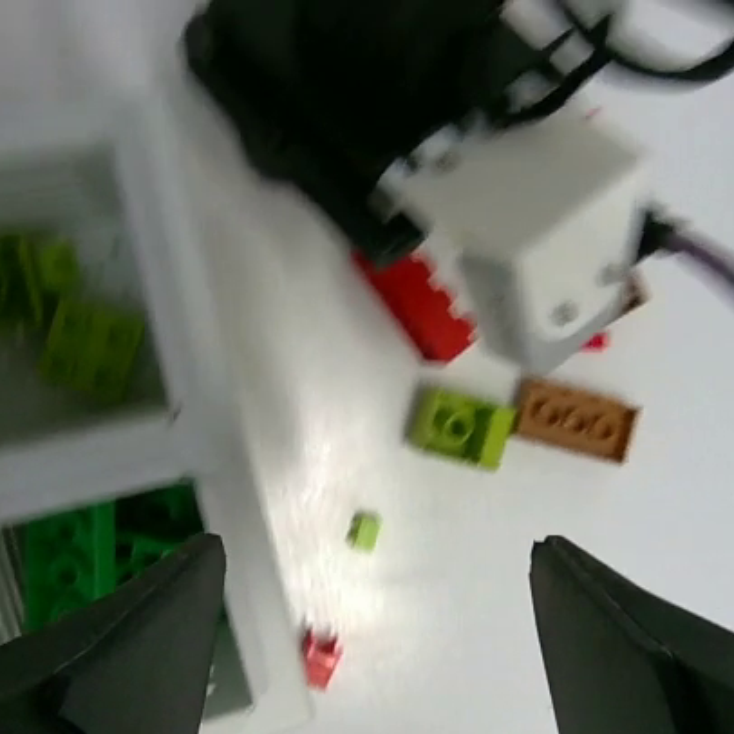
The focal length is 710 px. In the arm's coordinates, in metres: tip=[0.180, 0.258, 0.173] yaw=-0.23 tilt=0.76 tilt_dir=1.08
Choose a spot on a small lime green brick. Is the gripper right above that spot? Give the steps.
Small lime green brick: at (366, 523)
Spot straight below the gripper: (282, 440)
Gap right in the picture: about 0.040 m
Gap up in the picture: about -0.042 m
Picture right, in the arm's axes = (cos(yaw), sin(yaw)) = (cos(-0.23), sin(-0.23)) = (0.974, -0.228)
Picture up, in the arm's axes = (-sin(yaw), cos(yaw)) = (0.228, 0.974)
Move = gap right * picture right + gap up * picture up = 0.040 * (0.974, -0.228) + (-0.042) * (0.228, 0.974) = (0.029, -0.050) m
Goal = tip + move = (0.180, 0.258) + (0.029, -0.050) = (0.209, 0.208) m
Length of the move = sqrt(0.029^2 + (-0.050)^2) = 0.058 m
Lined up (within 0.02 m)? 0.058 >= 0.02, so no
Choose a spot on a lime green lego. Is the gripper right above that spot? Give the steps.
Lime green lego: at (458, 425)
Spot straight below the gripper: (282, 440)
Gap right in the picture: about 0.083 m
Gap up in the picture: about 0.005 m
Picture right, in the arm's axes = (cos(yaw), sin(yaw)) = (cos(-0.23), sin(-0.23)) = (0.974, -0.228)
Picture up, in the arm's axes = (-sin(yaw), cos(yaw)) = (0.228, 0.974)
Move = gap right * picture right + gap up * picture up = 0.083 * (0.974, -0.228) + 0.005 * (0.228, 0.974) = (0.082, -0.014) m
Goal = tip + move = (0.180, 0.258) + (0.082, -0.014) = (0.262, 0.244) m
Length of the move = sqrt(0.082^2 + (-0.014)^2) = 0.083 m
Lined up (within 0.02 m)? 0.083 >= 0.02, so no
